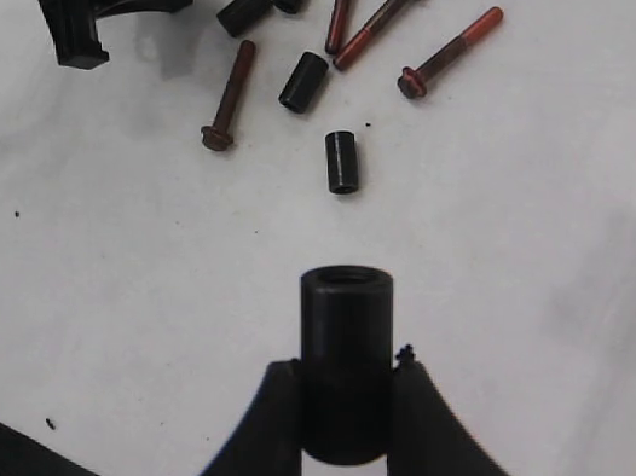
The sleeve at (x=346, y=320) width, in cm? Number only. 1.7
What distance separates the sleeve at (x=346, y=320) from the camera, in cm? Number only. 10.7
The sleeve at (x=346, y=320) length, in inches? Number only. 1.4
